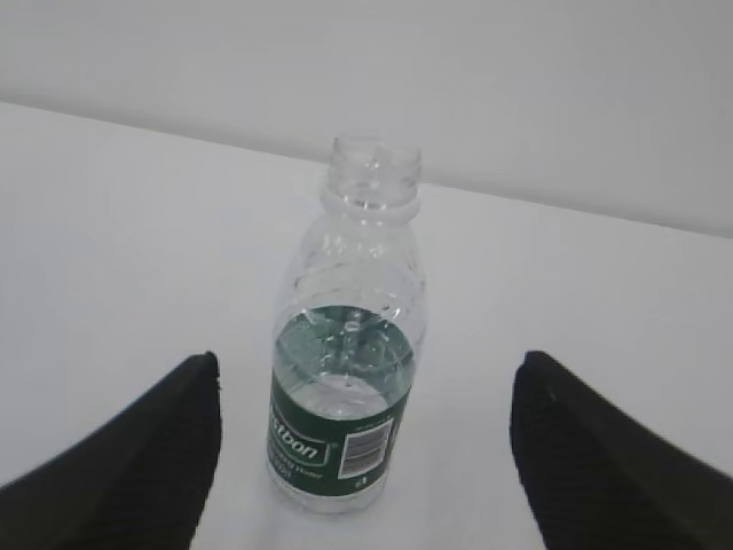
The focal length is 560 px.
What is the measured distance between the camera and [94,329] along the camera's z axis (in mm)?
329

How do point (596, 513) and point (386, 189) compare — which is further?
point (386, 189)

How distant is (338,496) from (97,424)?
0.426 feet

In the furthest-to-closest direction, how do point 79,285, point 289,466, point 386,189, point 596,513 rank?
point 79,285 → point 289,466 → point 386,189 → point 596,513

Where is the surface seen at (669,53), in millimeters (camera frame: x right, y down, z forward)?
(232, -155, 437)

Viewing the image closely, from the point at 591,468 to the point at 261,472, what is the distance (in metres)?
0.217

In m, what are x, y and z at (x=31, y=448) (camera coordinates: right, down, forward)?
(-0.159, 0.092, 0.266)

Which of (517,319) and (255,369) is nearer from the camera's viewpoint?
(255,369)

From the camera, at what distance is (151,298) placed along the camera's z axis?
0.355 m

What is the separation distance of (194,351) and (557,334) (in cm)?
23.1

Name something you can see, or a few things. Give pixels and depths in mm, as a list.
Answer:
- bottle (345, 379): 200 mm

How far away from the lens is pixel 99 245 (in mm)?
389

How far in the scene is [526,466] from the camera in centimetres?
11.2

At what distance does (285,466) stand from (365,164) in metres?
0.135

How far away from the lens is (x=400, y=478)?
0.913 ft

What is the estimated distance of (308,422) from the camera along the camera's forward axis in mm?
210

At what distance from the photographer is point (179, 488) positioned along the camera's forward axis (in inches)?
3.73

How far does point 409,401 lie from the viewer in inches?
12.44
